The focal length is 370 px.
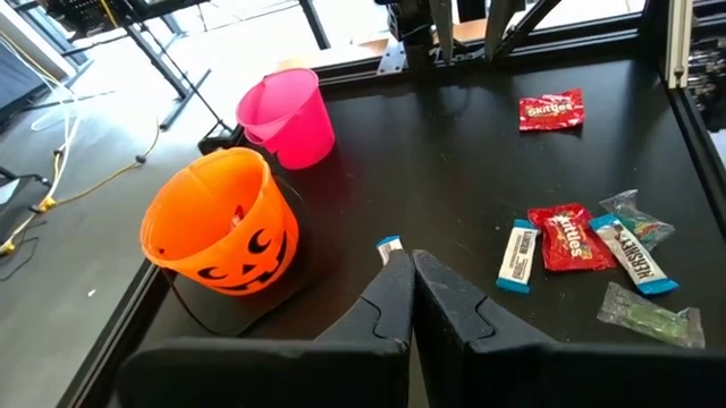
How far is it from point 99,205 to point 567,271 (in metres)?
2.827

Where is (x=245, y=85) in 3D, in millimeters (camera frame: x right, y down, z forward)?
(-913, -922, 2763)

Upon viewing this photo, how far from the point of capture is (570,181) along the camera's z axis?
0.454 meters

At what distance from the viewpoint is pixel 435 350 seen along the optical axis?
0.077 m

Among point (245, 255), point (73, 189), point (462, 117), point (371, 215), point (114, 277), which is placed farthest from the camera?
point (73, 189)

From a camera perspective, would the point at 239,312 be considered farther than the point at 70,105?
No

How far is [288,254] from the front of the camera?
487 millimetres

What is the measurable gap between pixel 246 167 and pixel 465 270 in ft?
1.032

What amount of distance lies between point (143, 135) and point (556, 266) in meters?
3.139

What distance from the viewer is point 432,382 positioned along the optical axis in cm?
8.2

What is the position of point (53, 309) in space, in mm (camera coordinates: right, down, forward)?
(-1663, 544, 1933)

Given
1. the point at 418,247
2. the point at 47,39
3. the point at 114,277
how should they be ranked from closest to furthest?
the point at 418,247 → the point at 114,277 → the point at 47,39

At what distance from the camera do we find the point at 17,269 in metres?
2.262

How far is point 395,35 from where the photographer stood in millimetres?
631

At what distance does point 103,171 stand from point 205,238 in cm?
273.8

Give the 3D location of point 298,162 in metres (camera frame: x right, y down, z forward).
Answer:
(-0.114, -0.076, 0.618)

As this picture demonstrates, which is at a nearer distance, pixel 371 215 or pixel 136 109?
pixel 371 215

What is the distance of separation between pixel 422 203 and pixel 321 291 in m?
0.180

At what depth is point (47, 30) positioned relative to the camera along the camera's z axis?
3549 millimetres

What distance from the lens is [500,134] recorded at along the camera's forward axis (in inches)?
21.14

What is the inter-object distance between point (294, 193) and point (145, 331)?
29.6 centimetres

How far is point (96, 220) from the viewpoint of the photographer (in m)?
2.315

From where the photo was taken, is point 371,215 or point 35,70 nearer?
point 371,215
